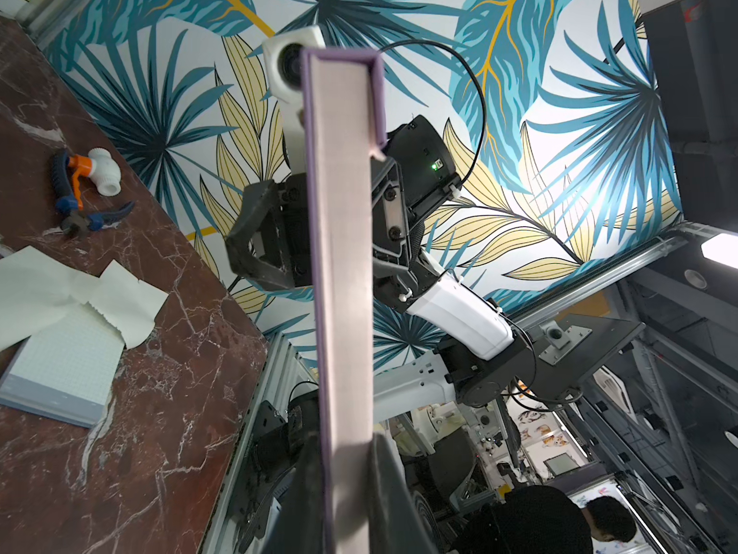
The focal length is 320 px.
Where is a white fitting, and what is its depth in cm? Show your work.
Position in the image: (104, 173)
Edges: (103, 148), (106, 196)
Size in the image = sqrt((106 - 103)^2 + (196 - 148)^2) = 48 px
Physical size ≈ 7.6 cm
Depth = focal length * physical size / size in the image = 320 * 7.6 / 48 = 50.7 cm
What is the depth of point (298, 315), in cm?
81.5
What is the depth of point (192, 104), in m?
0.651
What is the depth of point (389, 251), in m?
0.176
